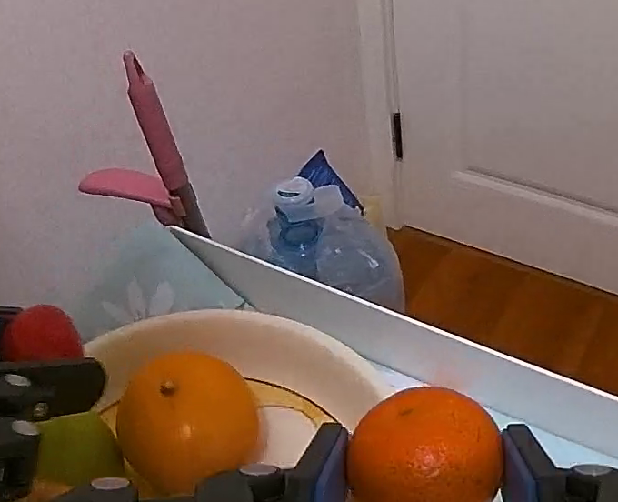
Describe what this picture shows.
A gripper is at work beside a pale bowl of fruit on a white surface with a raised edge, with a pink-handled object, a large clear plastic bottle, a wooden floor and a white door behind.

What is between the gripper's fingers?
An orange citrus fruit

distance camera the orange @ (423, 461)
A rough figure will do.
That's 12 centimetres.

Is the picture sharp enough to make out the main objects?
Yes, the main objects are easy to make out, though the picture looks a little soft.

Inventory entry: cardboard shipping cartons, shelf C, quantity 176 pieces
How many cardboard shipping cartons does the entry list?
The entry lists 176 pieces.

